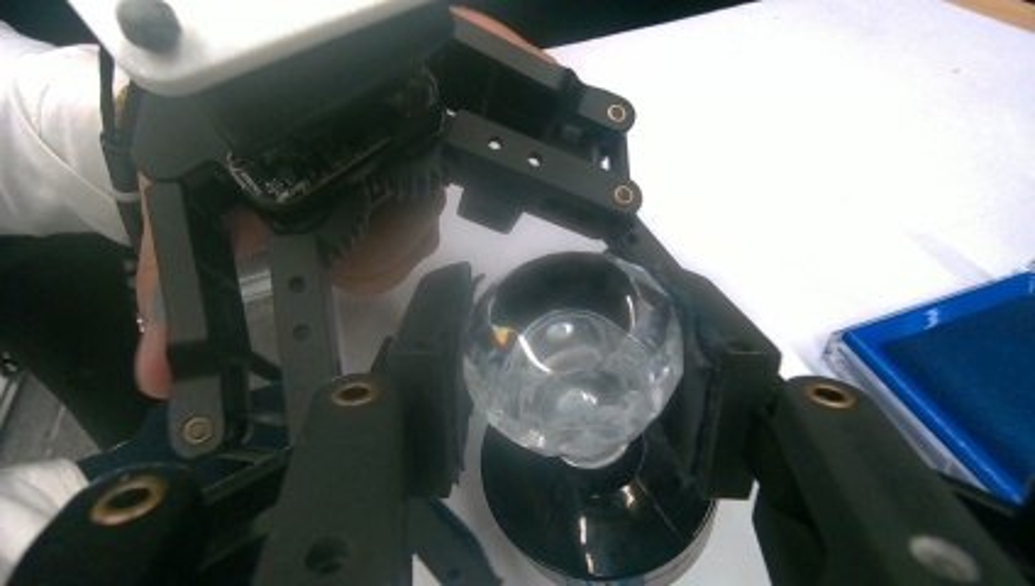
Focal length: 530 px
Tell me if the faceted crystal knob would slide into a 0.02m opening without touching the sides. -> no
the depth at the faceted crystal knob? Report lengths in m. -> ~0.081m
